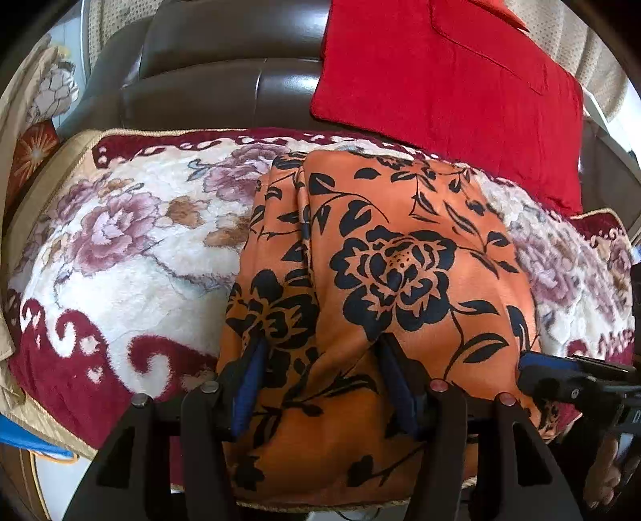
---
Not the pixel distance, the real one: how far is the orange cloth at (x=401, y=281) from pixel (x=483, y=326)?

5.4 cm

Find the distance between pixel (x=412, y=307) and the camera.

11.7 cm

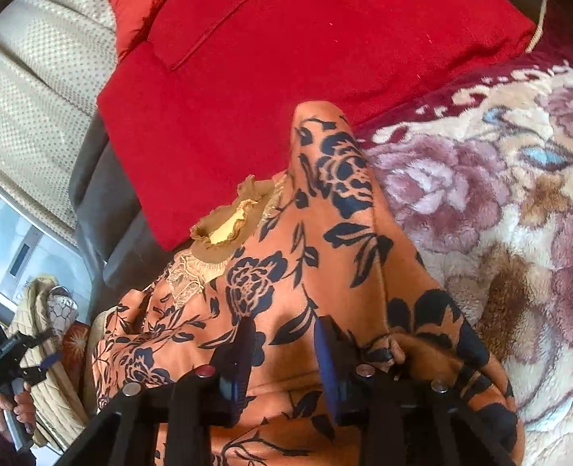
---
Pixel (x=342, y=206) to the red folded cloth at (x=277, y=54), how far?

30.5 cm

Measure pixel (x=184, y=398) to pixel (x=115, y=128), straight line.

62.1 cm

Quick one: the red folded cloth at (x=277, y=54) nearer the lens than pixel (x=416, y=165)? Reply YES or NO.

NO

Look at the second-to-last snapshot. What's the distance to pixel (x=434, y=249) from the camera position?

13.1 cm

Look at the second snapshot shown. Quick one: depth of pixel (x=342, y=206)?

12.1 cm

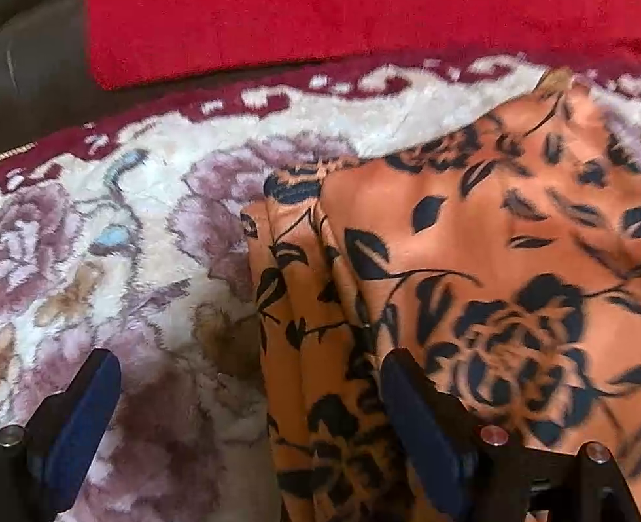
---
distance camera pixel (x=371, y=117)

28.6 cm

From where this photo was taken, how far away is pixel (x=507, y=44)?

37.2 cm

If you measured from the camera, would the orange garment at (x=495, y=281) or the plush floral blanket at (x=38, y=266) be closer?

the orange garment

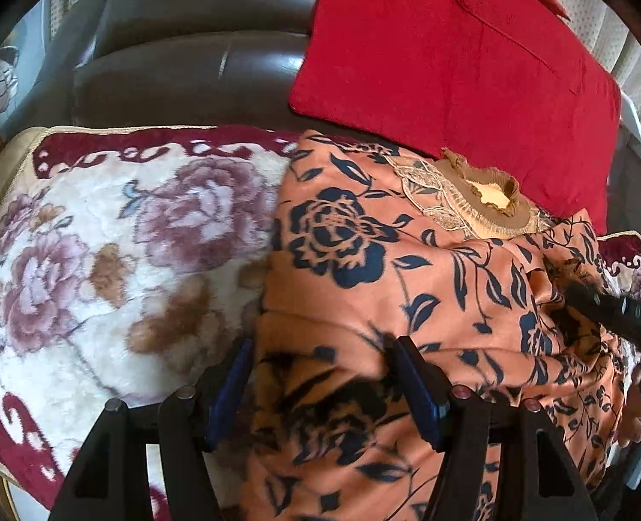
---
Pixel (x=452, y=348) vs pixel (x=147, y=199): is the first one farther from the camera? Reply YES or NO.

NO

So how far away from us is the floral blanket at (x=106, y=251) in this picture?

16.9 cm

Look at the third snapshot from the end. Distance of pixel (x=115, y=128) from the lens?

45.1 cm

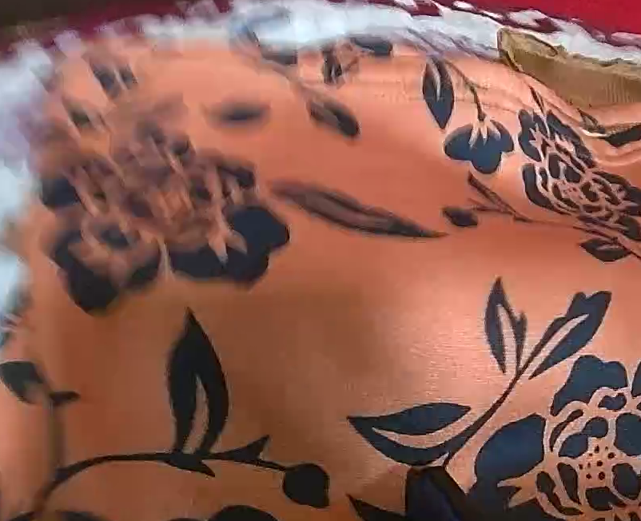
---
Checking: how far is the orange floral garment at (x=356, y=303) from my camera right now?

11.3 cm

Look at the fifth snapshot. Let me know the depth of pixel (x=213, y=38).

27.8 cm

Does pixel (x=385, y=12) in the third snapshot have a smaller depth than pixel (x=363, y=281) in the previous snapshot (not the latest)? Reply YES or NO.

NO

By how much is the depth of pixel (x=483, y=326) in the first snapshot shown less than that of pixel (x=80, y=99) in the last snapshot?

5.6 cm

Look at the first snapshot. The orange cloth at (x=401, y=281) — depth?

12.2 cm

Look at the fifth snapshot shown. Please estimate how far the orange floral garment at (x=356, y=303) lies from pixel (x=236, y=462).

4.5 cm

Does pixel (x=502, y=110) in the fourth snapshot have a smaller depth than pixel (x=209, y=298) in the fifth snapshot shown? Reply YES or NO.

NO

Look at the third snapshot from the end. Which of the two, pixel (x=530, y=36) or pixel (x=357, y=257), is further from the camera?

pixel (x=530, y=36)

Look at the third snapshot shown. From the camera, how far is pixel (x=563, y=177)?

18.3 cm

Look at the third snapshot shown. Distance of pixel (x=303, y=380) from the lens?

14.8 cm

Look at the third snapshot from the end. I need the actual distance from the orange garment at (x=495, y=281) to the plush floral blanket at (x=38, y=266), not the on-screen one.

28.3 cm

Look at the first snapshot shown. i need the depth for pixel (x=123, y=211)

21.1 cm

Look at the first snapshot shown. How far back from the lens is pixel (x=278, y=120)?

37.0 cm

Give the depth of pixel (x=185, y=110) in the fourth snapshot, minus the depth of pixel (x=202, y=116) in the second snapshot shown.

-7.0 cm

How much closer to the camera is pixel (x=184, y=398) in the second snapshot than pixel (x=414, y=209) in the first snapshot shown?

10.7 cm

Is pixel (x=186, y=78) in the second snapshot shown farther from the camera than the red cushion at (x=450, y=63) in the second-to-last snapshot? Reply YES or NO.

YES

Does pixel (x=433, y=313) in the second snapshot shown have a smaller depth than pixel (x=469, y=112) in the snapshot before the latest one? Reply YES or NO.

YES

